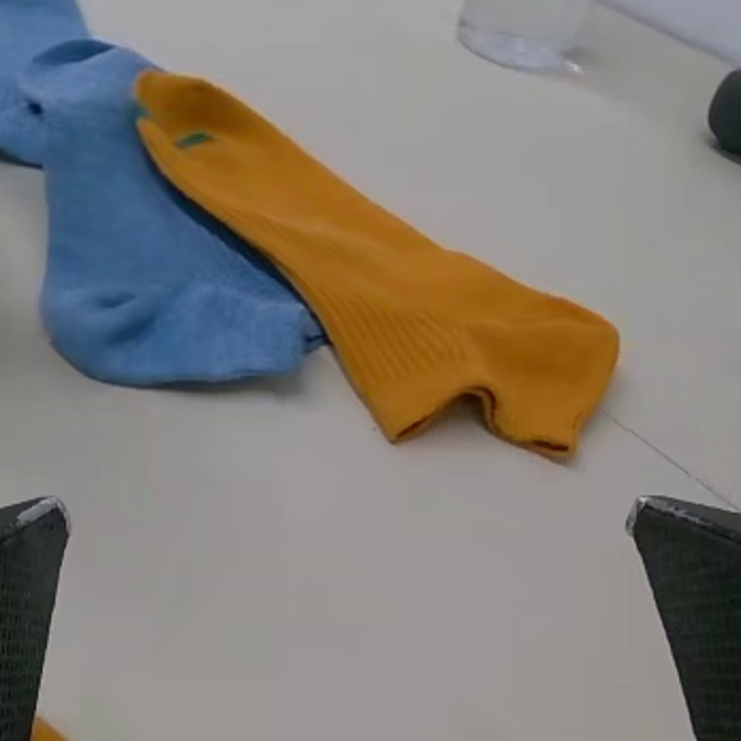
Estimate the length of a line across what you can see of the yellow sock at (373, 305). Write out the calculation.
Real size ≈ 15.3 cm
Endpoints: (180, 189), (579, 428)
Apparent size = √((579 − 180)² + (428 − 189)²) = 465 px
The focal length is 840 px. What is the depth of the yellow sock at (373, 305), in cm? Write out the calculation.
Distance = focal length × real size / apparent size = 840 × 15.3 / 465 = 27.6 cm
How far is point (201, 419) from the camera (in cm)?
22.7
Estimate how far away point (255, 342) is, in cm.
24.0
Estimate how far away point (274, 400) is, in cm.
23.7
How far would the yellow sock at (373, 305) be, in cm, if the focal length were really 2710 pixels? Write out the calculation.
Distance = focal length × real size / apparent size = 2710 × 15.3 / 465 = 89.2 cm
